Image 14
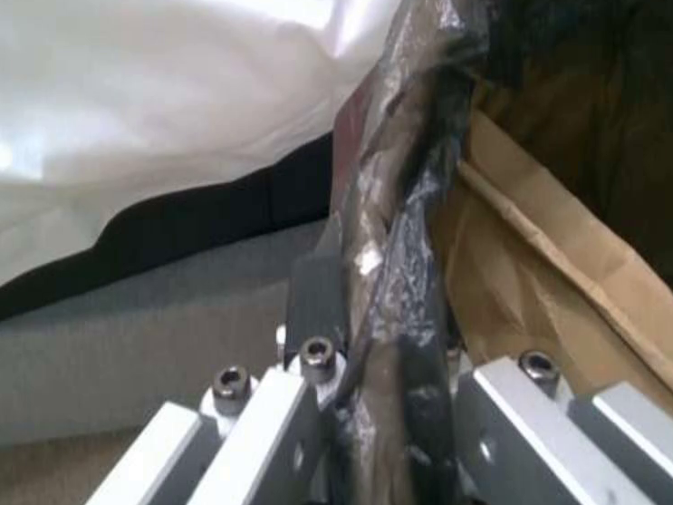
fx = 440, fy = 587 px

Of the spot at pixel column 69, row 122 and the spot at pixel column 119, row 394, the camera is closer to the spot at pixel column 69, row 122.
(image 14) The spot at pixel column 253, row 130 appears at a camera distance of 27.0 cm.
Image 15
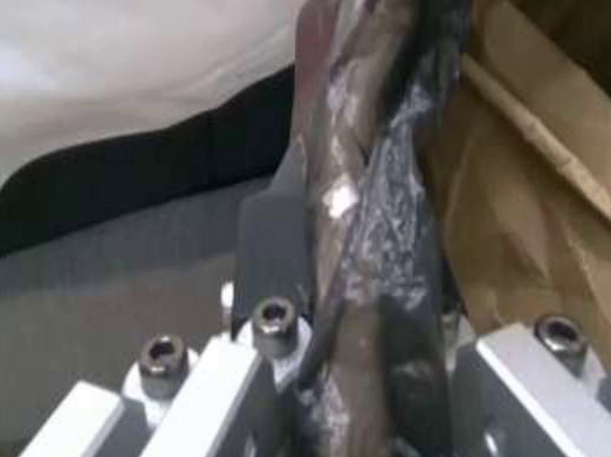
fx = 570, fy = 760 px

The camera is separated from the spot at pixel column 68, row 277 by 39.6 cm.
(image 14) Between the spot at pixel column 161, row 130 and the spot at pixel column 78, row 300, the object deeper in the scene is the spot at pixel column 78, row 300.
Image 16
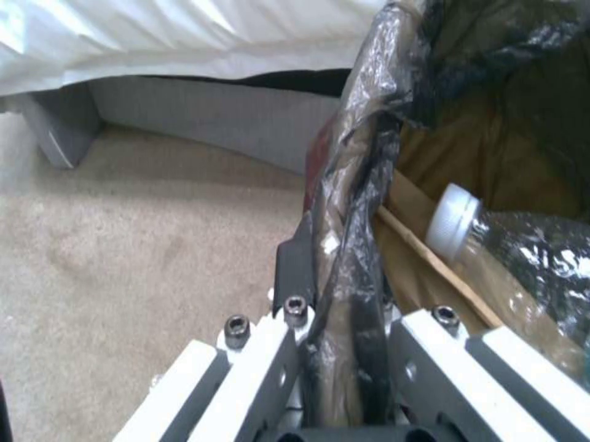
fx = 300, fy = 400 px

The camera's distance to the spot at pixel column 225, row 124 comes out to 70.6 cm.
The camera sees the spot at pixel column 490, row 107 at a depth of 20.5 cm.
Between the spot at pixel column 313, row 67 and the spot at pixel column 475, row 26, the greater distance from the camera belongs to the spot at pixel column 313, row 67.
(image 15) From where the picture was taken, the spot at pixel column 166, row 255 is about 40.5 cm away.
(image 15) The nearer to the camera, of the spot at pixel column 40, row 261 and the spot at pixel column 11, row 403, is the spot at pixel column 40, row 261.
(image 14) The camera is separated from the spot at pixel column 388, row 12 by 24.0 cm.
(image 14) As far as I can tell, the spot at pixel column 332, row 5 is 23.0 cm from the camera.
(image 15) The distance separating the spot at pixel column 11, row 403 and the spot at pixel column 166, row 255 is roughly 18.2 cm.
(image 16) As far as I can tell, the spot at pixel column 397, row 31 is 13.5 cm from the camera.
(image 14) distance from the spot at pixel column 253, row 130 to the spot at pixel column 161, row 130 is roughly 5.5 cm
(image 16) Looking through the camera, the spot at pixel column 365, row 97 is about 13.0 cm away.
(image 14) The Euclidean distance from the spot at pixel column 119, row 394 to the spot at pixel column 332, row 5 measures 38.5 cm.
